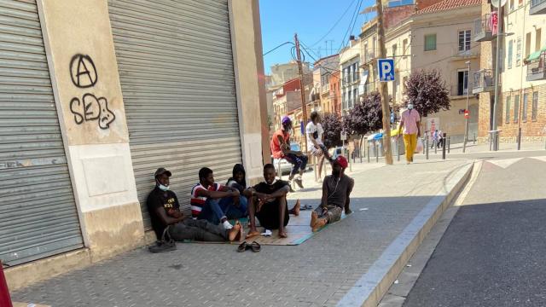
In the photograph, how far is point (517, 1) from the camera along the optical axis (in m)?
24.0

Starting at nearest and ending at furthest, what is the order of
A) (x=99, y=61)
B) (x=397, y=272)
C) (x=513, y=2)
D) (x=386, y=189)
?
(x=397, y=272), (x=99, y=61), (x=386, y=189), (x=513, y=2)

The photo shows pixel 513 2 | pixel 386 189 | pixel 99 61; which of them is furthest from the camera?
pixel 513 2

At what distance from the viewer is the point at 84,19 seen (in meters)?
4.23

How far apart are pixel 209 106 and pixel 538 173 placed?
7.98m

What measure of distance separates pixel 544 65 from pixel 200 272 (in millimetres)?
24356

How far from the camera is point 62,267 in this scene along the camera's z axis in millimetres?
3971

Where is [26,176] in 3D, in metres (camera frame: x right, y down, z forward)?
(-2.75, 0.26, 3.81)

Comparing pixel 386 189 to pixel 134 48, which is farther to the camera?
pixel 386 189

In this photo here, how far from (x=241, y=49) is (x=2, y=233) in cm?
476

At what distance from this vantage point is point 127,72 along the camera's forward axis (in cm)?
484

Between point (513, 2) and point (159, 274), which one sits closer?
point (159, 274)

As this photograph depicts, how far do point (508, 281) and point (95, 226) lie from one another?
15.1 feet

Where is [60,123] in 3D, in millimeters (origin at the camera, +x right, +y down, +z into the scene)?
(-2529, -361, 4062)

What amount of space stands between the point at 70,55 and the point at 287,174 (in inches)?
598

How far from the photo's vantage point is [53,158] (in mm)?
4016

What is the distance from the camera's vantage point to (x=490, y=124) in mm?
28078

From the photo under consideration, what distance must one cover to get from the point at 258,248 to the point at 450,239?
2.59m

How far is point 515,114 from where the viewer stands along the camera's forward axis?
24.4 meters

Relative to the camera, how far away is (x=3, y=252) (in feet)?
11.8

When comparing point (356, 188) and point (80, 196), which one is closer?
point (80, 196)

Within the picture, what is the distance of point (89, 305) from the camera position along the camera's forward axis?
3090 mm

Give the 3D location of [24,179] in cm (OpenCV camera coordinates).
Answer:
(-277, 29, 379)
